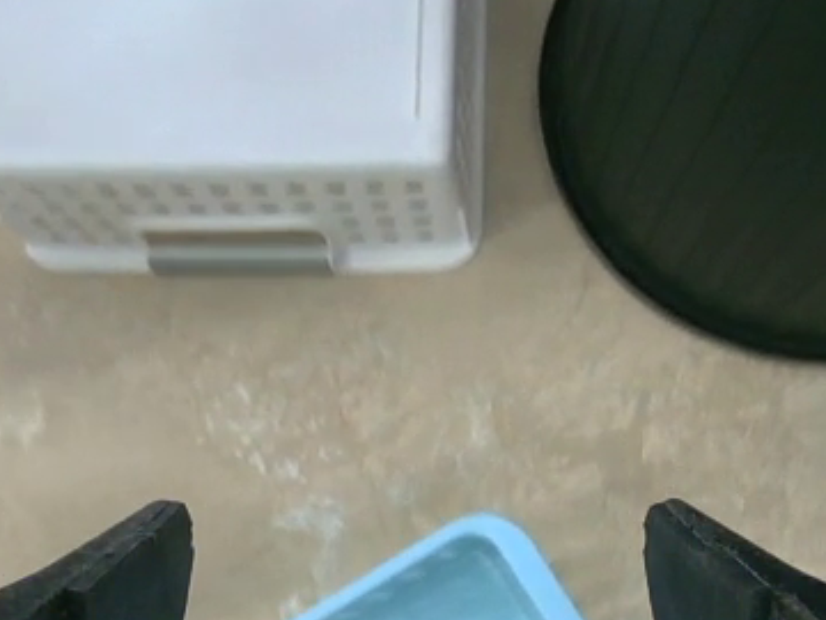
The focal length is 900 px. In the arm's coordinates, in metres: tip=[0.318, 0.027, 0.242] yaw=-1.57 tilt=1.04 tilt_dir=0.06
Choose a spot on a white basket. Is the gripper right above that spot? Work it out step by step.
White basket: at (216, 65)
Spot straight below the gripper: (470, 537)
Offset right in the image: about -0.088 m
Offset up in the image: about 0.167 m
Image right, in the arm's axes = (cos(yaw), sin(yaw)) = (cos(-1.57), sin(-1.57)) = (0.001, -1.000)
Image up, in the arm's axes = (-sin(yaw), cos(yaw)) = (1.000, 0.001)
Move = offset right * image right + offset up * image up = -0.088 * (0.001, -1.000) + 0.167 * (1.000, 0.001) = (0.167, 0.088) m
Goal = tip + move = (0.318, 0.027) + (0.167, 0.088) = (0.485, 0.115) m
Length of the move = sqrt(0.167^2 + 0.088^2) = 0.189 m
Lined up (within 0.02 m)? 0.189 >= 0.02, so no
